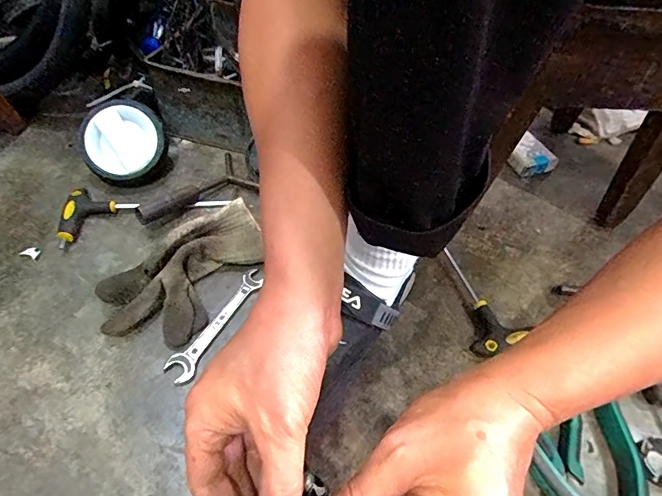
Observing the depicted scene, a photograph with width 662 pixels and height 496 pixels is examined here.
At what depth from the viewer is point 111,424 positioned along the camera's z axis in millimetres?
378

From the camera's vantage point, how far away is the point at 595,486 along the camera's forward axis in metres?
0.402

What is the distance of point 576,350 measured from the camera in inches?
9.46

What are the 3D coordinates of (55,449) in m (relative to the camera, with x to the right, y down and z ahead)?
(-0.240, 0.175, 0.361)

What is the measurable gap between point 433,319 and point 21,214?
0.512 metres

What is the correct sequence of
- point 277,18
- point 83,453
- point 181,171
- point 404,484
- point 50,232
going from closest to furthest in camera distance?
point 404,484 → point 277,18 → point 83,453 → point 50,232 → point 181,171

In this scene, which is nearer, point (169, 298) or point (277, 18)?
point (277, 18)

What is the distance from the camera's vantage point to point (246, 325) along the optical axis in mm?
250

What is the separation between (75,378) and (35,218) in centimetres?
23.3

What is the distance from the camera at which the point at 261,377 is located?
22.8 cm

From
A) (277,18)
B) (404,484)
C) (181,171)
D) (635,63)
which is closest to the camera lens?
(404,484)

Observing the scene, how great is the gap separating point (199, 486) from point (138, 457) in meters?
0.163

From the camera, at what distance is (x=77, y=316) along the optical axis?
0.442 m

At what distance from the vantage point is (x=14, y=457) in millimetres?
353

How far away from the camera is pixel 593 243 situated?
0.579m

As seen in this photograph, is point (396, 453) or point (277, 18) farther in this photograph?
point (277, 18)

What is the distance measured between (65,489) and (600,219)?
0.651m

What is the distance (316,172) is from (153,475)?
292 mm

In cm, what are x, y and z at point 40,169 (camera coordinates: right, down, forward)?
(-39.6, -10.7, 56.4)

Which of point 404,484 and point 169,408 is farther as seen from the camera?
point 169,408

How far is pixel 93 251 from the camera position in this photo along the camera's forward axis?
49.4 cm

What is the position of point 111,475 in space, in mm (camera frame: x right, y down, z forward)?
(-186, 192, 355)

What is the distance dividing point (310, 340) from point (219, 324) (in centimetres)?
23.9
